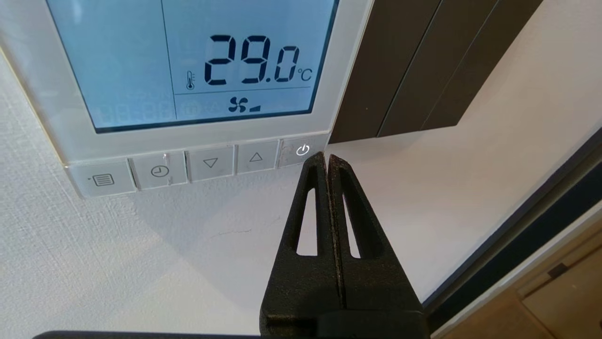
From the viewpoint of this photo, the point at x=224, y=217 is 15.5 centimetres away.
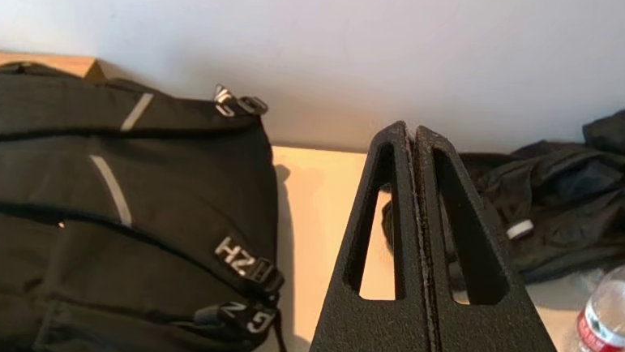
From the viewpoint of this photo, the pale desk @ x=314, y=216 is 76.5 centimetres away.
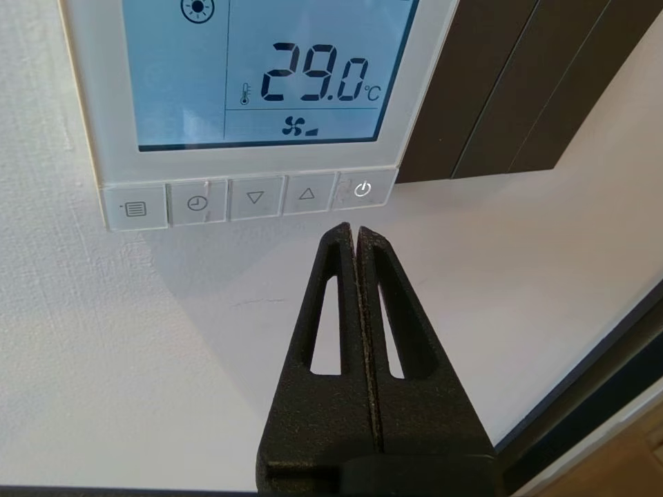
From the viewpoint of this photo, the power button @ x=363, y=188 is 14.2 centimetres away.
